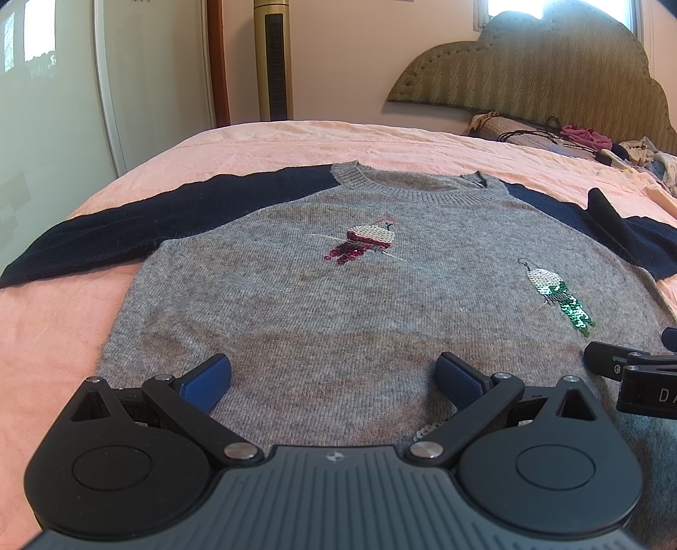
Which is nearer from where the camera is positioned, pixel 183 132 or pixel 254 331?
pixel 254 331

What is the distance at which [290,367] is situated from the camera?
137mm

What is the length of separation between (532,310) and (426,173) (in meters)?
0.24

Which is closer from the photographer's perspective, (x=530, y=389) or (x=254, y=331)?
(x=530, y=389)

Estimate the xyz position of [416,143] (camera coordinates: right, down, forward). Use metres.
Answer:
(0.132, -0.217, 0.457)

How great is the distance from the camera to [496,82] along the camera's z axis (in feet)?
3.38

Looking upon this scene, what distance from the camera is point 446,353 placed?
0.421 ft

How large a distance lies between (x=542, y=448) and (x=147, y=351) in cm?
16.5

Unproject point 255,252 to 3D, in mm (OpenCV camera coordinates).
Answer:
(-51, -18, 205)

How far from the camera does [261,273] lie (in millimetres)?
189

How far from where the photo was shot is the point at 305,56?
3.529 feet

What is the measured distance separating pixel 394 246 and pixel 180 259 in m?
0.15

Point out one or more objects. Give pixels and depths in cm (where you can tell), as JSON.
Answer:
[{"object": "pink bed", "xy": [51, 339]}, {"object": "grey sweater", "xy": [339, 305], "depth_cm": 16.8}]

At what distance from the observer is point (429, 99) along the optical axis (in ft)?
3.71

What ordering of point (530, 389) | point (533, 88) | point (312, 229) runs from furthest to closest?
point (533, 88)
point (312, 229)
point (530, 389)

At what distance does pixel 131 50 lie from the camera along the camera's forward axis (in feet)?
1.92

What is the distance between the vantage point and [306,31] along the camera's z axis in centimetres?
100.6

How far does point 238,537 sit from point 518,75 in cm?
156.6
